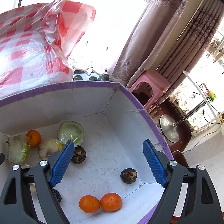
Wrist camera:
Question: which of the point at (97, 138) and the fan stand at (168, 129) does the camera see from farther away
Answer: fan stand at (168, 129)

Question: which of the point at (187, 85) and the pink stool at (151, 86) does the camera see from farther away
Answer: point at (187, 85)

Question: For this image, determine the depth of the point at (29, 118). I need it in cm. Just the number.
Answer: 17.3

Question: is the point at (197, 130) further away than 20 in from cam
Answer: Yes.

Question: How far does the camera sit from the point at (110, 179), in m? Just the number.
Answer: 0.209

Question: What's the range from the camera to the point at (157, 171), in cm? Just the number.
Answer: 7.1

